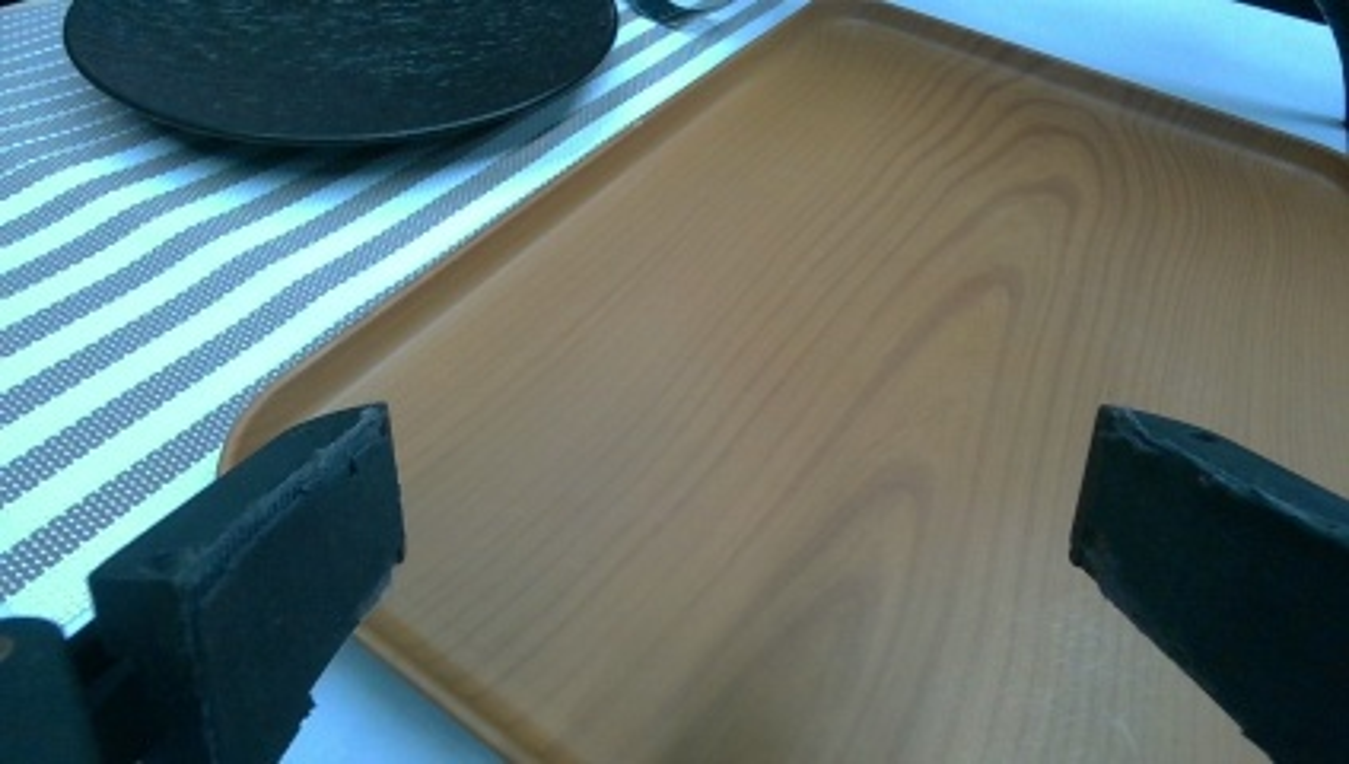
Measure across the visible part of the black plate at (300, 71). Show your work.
Real size ≈ 17.5 cm
Edges: (81, 73), (590, 73)
Apparent size = 590 − 81 = 509 px
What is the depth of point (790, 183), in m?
0.264
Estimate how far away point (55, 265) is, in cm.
20.8
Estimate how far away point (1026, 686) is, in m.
0.150
